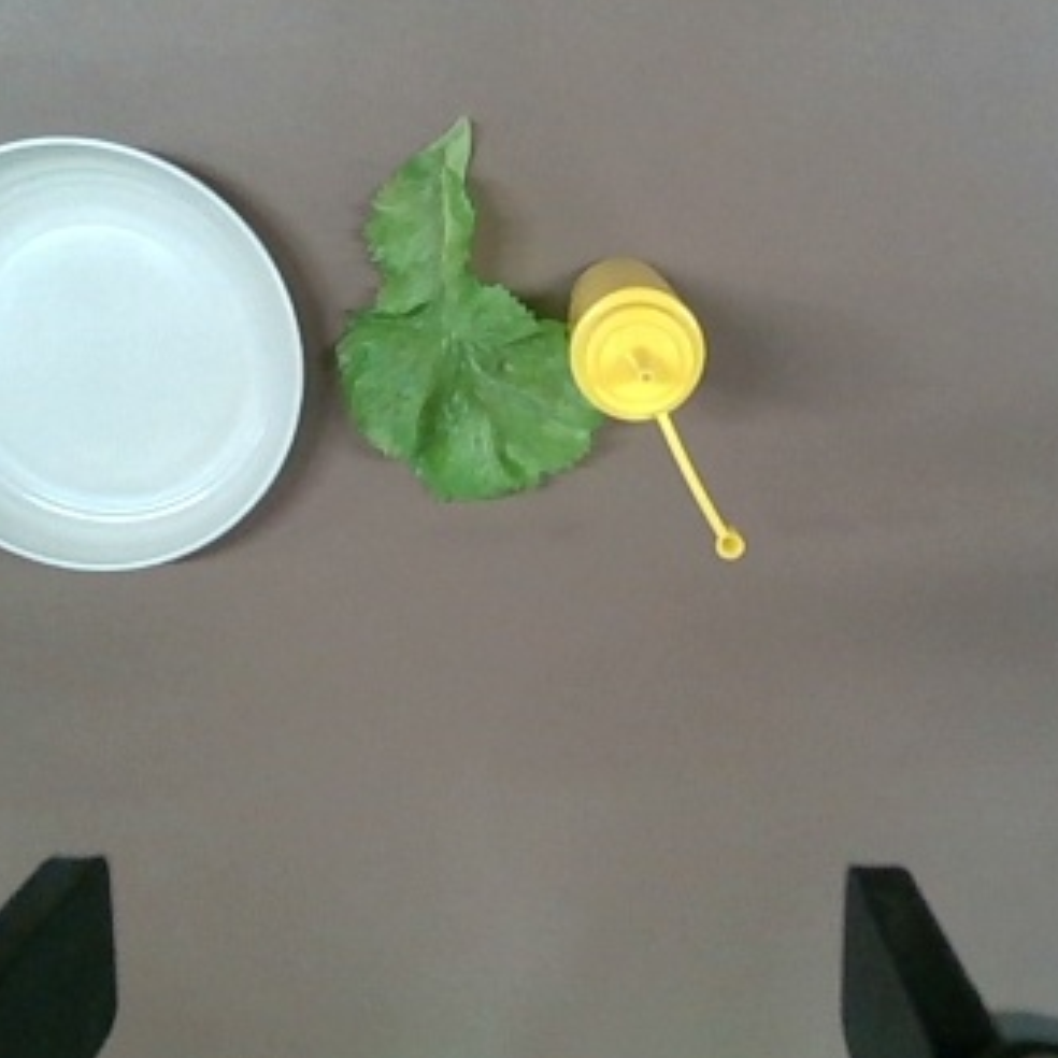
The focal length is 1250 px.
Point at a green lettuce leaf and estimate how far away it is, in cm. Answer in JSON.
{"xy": [459, 388], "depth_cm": 57.0}
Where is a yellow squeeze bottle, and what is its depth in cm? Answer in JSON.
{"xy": [640, 346], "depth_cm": 43.3}
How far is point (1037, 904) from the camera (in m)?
0.649
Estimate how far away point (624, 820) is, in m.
0.639
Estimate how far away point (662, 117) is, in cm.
55.6
